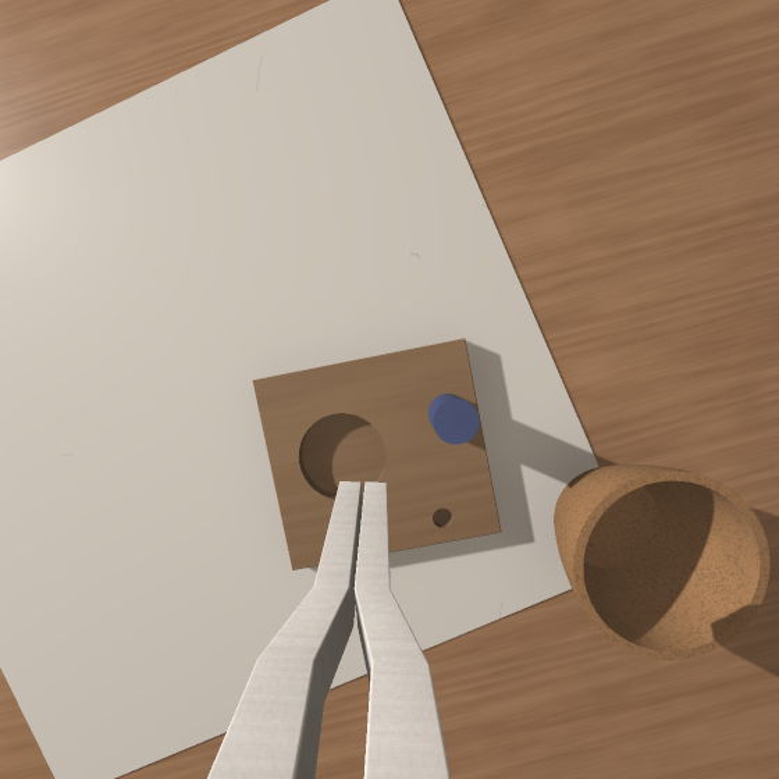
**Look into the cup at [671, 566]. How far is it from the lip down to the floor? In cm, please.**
5.7 cm

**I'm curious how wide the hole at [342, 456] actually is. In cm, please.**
4.6 cm

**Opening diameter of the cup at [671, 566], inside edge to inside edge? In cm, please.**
7.3 cm

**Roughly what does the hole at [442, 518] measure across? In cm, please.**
1.1 cm

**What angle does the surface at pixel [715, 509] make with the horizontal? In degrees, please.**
82°

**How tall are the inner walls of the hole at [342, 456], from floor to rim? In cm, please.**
0.9 cm

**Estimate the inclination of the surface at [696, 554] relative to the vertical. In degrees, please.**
12°

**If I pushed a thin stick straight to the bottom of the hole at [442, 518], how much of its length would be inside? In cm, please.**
0.6 cm

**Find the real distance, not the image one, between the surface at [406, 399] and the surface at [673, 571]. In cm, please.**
15.9 cm

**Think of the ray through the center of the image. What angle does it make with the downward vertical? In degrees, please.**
3°

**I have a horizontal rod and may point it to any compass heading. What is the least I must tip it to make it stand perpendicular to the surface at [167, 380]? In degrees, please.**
90°

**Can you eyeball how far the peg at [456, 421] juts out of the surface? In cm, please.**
3.7 cm

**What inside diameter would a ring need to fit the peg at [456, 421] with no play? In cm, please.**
2.0 cm

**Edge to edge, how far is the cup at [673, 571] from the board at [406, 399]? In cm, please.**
2.7 cm

